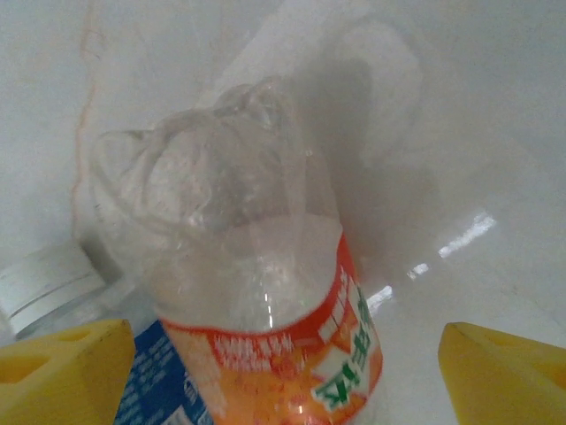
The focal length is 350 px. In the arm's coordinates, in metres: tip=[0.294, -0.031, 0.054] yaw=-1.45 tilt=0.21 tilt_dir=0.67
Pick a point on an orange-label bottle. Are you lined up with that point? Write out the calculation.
Orange-label bottle: pixel (264, 291)
Where the gripper would land: (286, 336)
Error right in the picture ≈ -0.002 m
Error up in the picture ≈ 0.023 m
Picture right, in the arm's axes = (cos(yaw), sin(yaw)) = (cos(-1.45), sin(-1.45)) = (0.121, -0.993)
Picture up, in the arm's axes = (-sin(yaw), cos(yaw)) = (0.993, 0.121)
Move = error right · picture right + error up · picture up = -0.002 · (0.121, -0.993) + 0.023 · (0.993, 0.121) = (0.023, 0.005) m
New position = tip + move = (0.294, -0.031) + (0.023, 0.005) = (0.317, -0.026) m
Length of the move = √(0.023² + 0.005²) = 0.024 m
Lined up (within 0.02 m)? 0.024 ≥ 0.02, so no
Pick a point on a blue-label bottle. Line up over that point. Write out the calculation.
Blue-label bottle: pixel (164, 376)
Where the gripper would land: (286, 336)
Error right in the picture ≈ -0.040 m
Error up in the picture ≈ -0.023 m
Picture right, in the arm's axes = (cos(yaw), sin(yaw)) = (cos(-1.45), sin(-1.45)) = (0.121, -0.993)
Picture up, in the arm's axes = (-sin(yaw), cos(yaw)) = (0.993, 0.121)
Move = error right · picture right + error up · picture up = -0.040 · (0.121, -0.993) + (-0.023) · (0.993, 0.121) = (-0.028, 0.037) m
New position = tip + move = (0.294, -0.031) + (-0.028, 0.037) = (0.266, 0.006) m
Length of the move = √((-0.028)² + 0.037²) = 0.046 m
Lined up already (within 0.02 m)? 0.046 ≥ 0.02, so no
